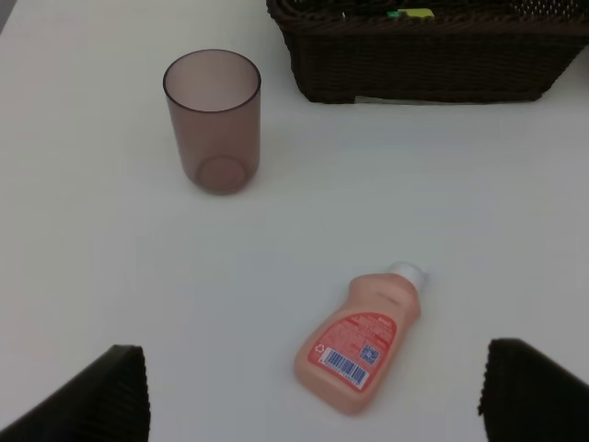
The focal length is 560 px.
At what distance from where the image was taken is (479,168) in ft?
1.627

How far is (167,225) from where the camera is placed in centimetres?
44.6

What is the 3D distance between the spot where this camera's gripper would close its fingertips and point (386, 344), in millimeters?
250

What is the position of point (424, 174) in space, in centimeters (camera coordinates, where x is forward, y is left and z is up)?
(49.0, -11.0, 4.4)

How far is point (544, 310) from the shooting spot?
1.369ft

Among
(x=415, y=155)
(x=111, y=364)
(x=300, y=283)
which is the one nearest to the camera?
(x=111, y=364)

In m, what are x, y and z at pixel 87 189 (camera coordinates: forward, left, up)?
(0.462, 0.173, 0.029)

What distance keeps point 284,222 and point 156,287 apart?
11.3 cm

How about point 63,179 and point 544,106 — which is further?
point 544,106

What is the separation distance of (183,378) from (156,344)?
0.103 ft

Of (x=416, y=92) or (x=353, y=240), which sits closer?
(x=353, y=240)

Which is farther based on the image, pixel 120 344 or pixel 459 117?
pixel 459 117

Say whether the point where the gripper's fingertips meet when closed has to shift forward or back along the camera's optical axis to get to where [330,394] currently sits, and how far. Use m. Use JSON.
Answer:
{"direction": "forward", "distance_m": 0.231}

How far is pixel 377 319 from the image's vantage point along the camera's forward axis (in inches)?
14.63

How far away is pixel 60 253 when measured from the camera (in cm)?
42.5

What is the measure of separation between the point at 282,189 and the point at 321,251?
7.0 cm

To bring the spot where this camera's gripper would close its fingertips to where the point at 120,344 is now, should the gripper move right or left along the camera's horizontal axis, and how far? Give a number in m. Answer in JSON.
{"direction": "left", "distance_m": 0.126}

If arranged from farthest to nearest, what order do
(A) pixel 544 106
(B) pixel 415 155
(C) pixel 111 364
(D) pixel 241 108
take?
(A) pixel 544 106, (B) pixel 415 155, (D) pixel 241 108, (C) pixel 111 364

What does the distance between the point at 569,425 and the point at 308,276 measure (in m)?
0.339

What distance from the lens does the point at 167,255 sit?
0.429m

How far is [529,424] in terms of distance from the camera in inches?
3.99

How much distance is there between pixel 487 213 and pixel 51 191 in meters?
0.359

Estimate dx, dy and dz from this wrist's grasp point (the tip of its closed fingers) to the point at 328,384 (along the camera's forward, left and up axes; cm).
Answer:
(22.8, -1.5, -7.0)

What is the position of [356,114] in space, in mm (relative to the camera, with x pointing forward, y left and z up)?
(527, -54, 104)

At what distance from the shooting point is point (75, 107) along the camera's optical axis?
0.513m

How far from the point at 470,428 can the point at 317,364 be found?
0.357 ft

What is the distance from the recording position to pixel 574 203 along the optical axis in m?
0.478
